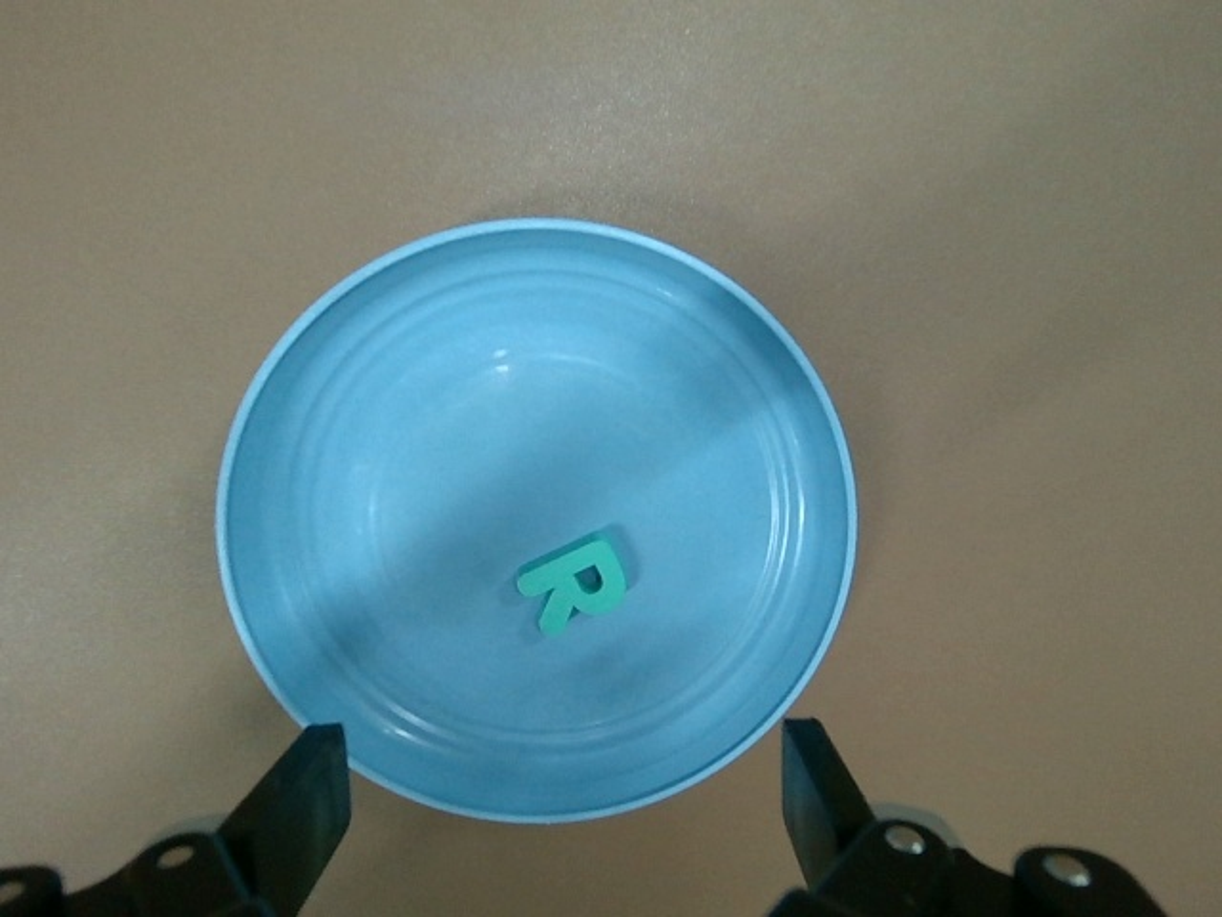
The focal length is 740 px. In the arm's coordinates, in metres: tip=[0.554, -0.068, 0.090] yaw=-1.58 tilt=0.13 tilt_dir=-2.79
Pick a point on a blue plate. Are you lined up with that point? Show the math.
Blue plate: pixel (537, 514)
Going straight down, the gripper lands at: (568, 583)
Gap right in the picture ≈ -0.009 m
Gap up in the picture ≈ 0.021 m
Picture right, in the arm's axes = (cos(yaw), sin(yaw)) = (cos(-1.58), sin(-1.58)) = (-0.009, -1.000)
Picture up, in the arm's axes = (-sin(yaw), cos(yaw)) = (1.000, -0.009)
Move = gap right · picture right + gap up · picture up = -0.009 · (-0.009, -1.000) + 0.021 · (1.000, -0.009) = (0.021, 0.009) m
Target = tip + move = (0.554, -0.068) + (0.021, 0.009) = (0.575, -0.059) m
Length of the move = √(0.021² + 0.009²) = 0.023 m
Lined up (within 0.02 m)? 0.023 ≥ 0.02, so no
